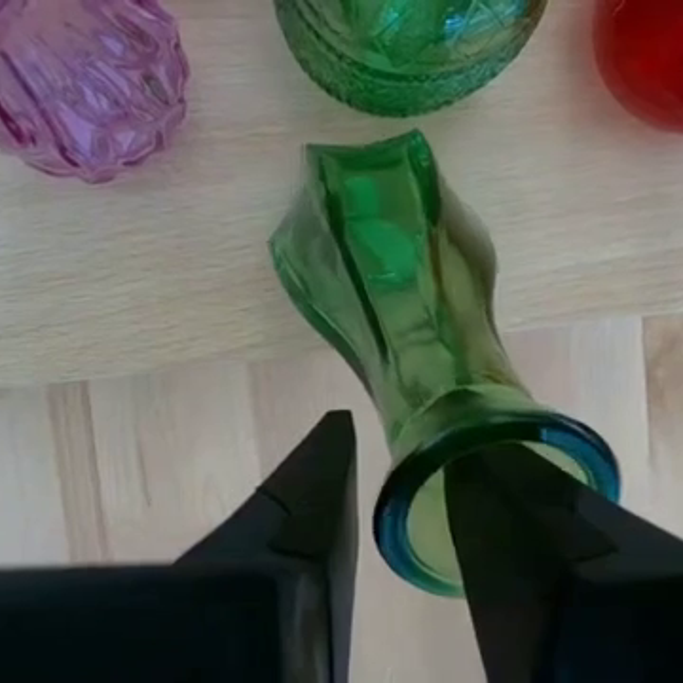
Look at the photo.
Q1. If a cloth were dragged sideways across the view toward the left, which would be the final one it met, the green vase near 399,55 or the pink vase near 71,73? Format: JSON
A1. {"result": "the pink vase"}

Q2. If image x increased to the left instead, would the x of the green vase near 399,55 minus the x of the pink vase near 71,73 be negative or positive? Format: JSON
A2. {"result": "negative"}

